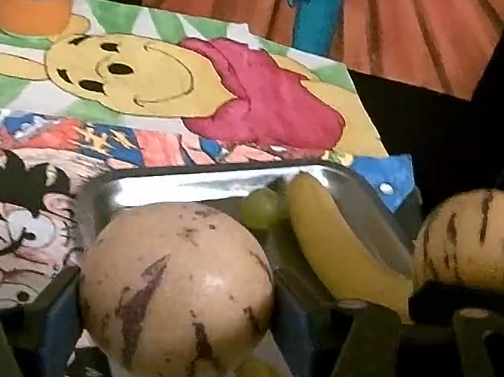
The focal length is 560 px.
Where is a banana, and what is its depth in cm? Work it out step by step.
Location: (349, 269)
Endpoints: (319, 279), (360, 241)
Apparent size = √((360 − 319)² + (279 − 241)²) = 56 px
True size ≈ 3.2 cm
Distance = focal length × true size / apparent size = 560 × 3.2 / 56 = 32.0 cm
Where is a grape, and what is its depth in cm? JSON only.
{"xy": [261, 208], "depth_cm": 34.2}
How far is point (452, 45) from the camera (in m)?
0.842
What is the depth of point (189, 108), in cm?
47.1
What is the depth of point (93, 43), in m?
0.539
